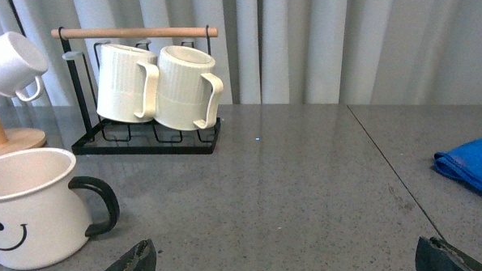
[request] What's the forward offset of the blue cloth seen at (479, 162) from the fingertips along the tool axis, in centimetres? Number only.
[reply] 30.1
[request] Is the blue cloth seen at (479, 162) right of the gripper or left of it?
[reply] right
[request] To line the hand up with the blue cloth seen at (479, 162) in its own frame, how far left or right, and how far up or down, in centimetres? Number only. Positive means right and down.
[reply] (29.6, 13.0)
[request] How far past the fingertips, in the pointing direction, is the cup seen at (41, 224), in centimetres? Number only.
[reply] 14.2
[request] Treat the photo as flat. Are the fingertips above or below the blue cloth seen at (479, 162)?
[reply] below
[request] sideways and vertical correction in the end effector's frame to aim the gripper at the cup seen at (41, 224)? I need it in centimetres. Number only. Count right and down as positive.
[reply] (-18.9, 10.7)
